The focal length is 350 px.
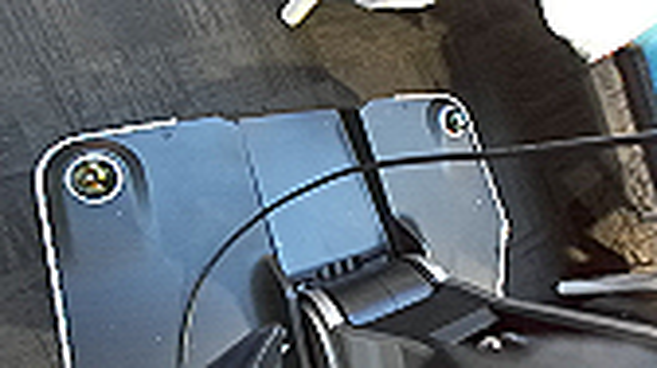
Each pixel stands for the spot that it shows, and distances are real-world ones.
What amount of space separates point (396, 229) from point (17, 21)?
69.2 centimetres

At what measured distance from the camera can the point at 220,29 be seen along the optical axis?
709 mm

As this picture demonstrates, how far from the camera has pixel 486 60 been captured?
3.477 feet

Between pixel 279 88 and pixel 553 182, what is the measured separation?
96.0 centimetres

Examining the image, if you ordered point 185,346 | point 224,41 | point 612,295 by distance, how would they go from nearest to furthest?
1. point 185,346
2. point 224,41
3. point 612,295

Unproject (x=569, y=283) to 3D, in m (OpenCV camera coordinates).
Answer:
(0.769, 0.283, 1.093)

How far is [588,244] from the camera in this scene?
1.215 metres

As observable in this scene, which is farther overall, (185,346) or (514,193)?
(514,193)

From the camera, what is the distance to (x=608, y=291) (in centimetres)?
100.1

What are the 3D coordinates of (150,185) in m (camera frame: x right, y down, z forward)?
(-0.202, -0.009, 0.408)

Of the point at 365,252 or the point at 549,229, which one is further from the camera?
the point at 549,229

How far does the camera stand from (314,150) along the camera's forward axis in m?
0.504

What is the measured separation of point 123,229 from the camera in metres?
0.393

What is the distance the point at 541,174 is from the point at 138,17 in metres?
1.182

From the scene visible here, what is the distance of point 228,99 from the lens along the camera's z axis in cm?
70.6

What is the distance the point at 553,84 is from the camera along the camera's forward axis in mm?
1206

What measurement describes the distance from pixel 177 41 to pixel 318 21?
0.320 metres

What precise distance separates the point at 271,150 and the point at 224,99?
28.7 cm

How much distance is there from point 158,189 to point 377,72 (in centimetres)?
64.0

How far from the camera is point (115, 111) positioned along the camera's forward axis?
0.616m

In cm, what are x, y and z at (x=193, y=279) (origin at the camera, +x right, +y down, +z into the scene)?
(-15.3, 10.1, 41.0)

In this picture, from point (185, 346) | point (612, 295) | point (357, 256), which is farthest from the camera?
point (612, 295)

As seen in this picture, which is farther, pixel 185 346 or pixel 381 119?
pixel 381 119
